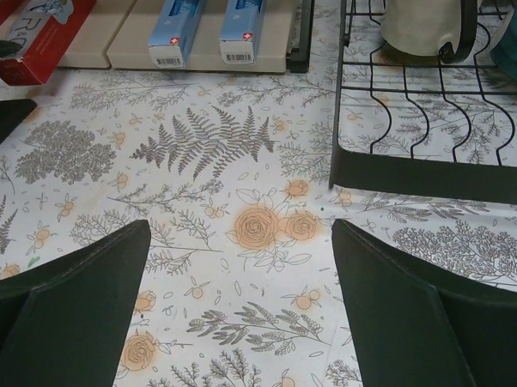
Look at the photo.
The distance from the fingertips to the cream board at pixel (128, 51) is 14 in.
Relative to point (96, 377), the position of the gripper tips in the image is higher.
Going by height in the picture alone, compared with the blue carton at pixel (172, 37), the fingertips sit lower.
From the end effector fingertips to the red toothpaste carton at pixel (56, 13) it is 17 in.
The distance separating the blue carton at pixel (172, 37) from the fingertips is 12 in.
